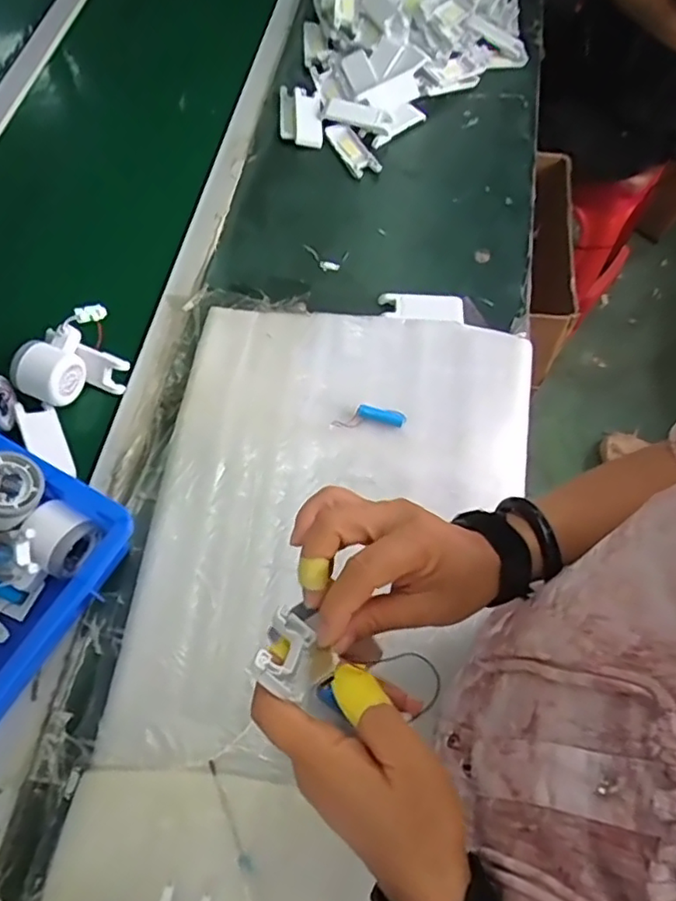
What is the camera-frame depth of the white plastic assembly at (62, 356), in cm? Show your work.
Opposite edges: (10, 365), (130, 365)
Real span across the view ≈ 12.9 cm
Span in the image = 130 - 10 = 120 px
Focal length ≈ 620 px
Distance = focal length * real span / span in the image = 620 * 12.9 / 120 = 66.7 cm
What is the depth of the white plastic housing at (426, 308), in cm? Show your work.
Opposite edges: (378, 302), (464, 310)
Real span across the view ≈ 10.6 cm
Span in the image = sqrt((464 - 378)^2 + (310 - 302)^2) = 86 px
Distance = focal length * real span / span in the image = 620 * 10.6 / 86 = 76.4 cm
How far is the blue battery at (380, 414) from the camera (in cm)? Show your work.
Opposite edges: (356, 411), (405, 421)
Real span across the view ≈ 5.6 cm
Span in the image = sqrt((405 - 356)^2 + (421 - 411)^2) = 50 px
Distance = focal length * real span / span in the image = 620 * 5.6 / 50 = 69.4 cm
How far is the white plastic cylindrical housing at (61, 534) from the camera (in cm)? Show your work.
Opposite edges: (28, 518), (86, 558)
Real span across the view ≈ 6.5 cm
Span in the image = sqrt((86 - 28)^2 + (558 - 518)^2) = 70 px
Distance = focal length * real span / span in the image = 620 * 6.5 / 70 = 57.6 cm
